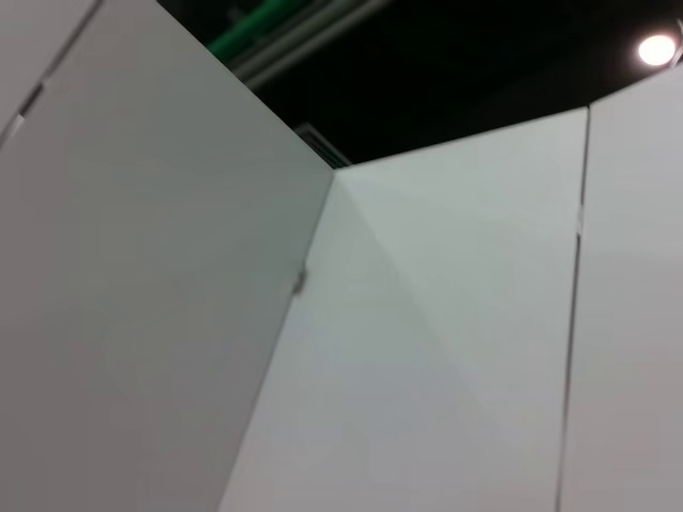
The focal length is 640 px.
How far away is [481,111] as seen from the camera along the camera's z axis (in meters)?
2.643

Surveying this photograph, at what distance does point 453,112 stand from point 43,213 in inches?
89.99

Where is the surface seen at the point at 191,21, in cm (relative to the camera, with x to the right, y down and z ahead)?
(-64.3, -96.8, 266.4)

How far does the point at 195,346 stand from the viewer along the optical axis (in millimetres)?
782

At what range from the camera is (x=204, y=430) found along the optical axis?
772 millimetres

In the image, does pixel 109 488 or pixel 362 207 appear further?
pixel 362 207

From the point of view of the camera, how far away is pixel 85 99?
2.355ft

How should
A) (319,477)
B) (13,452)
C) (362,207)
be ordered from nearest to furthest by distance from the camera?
(13,452), (319,477), (362,207)

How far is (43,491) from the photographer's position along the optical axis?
61.6cm

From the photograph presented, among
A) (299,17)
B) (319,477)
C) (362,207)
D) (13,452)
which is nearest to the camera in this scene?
(13,452)

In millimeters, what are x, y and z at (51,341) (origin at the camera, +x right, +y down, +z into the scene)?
(-294, 83, 645)

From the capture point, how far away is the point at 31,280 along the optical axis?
64.0 cm

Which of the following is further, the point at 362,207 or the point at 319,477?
the point at 362,207

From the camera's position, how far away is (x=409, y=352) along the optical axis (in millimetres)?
762

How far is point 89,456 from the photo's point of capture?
0.656m

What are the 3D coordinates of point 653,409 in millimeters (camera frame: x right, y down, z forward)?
(270, 134, 579)

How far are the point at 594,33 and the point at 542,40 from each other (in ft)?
0.593

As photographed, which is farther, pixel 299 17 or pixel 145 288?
pixel 299 17

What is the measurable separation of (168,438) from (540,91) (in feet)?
7.081

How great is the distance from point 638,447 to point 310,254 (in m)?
0.533

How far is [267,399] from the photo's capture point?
0.847 m

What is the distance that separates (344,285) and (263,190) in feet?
0.579

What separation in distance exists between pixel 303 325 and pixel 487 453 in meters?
0.331
